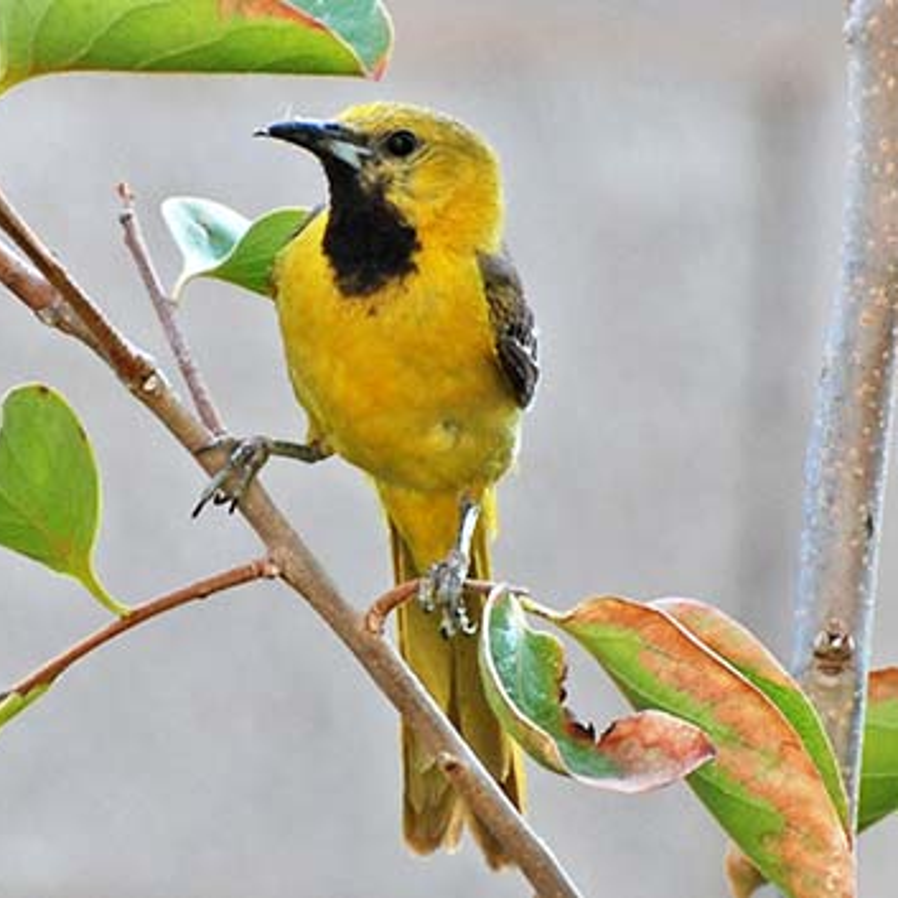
Operator: Looking at this photo, what's the depth of the yellow bird? Answer in a sentence.
Robot: The yellow bird lies at roughly 94.3 cm from the camera.
